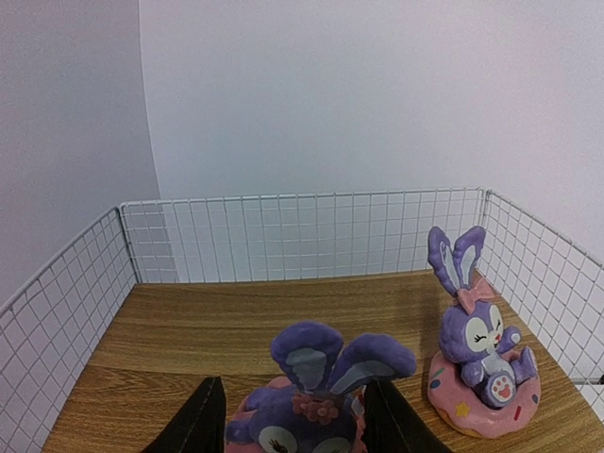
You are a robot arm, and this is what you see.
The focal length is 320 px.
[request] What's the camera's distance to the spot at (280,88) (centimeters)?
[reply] about 53.6 centimeters
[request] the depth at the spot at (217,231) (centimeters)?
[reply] about 71.7 centimeters
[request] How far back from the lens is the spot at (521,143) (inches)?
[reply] about 19.6 inches
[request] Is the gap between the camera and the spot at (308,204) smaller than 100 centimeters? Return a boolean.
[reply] true
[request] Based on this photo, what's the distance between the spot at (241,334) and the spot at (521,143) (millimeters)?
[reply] about 597 millimeters
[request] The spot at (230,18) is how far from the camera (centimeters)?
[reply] about 50.8 centimeters
